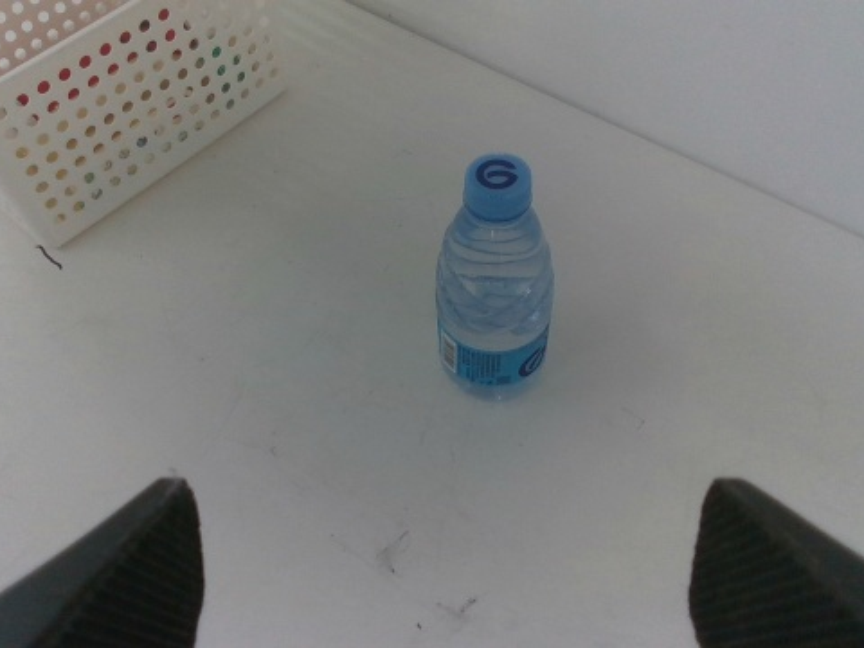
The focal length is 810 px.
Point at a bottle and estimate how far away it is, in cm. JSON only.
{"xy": [497, 278], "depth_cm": 42.6}
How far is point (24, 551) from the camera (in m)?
0.46
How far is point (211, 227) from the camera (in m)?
0.60
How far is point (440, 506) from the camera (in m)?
0.47
